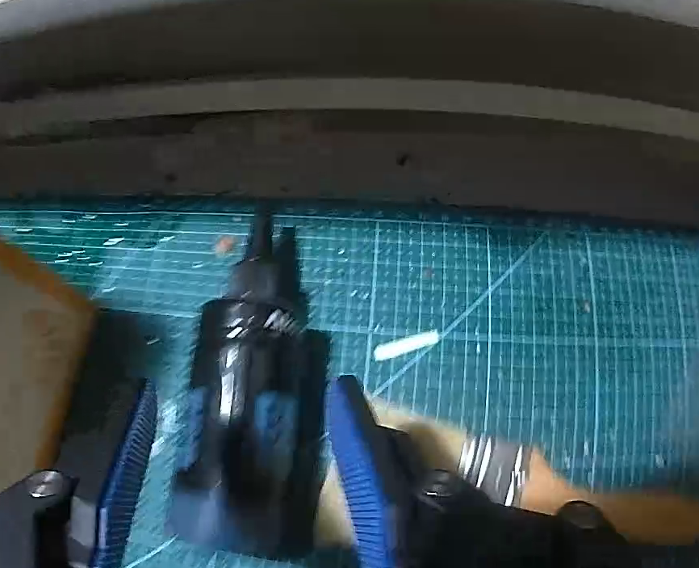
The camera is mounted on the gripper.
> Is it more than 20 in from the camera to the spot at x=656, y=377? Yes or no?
no
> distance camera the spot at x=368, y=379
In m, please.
0.19 m
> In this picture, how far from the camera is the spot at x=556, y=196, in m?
0.22 m
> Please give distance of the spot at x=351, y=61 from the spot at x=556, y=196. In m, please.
0.11 m
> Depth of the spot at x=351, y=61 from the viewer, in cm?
21 cm
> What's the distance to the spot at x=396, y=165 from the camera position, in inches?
9 in
